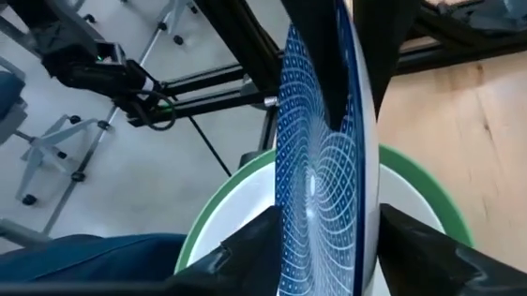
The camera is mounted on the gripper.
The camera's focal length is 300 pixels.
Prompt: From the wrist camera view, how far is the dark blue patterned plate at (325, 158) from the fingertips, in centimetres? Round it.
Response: 3 centimetres

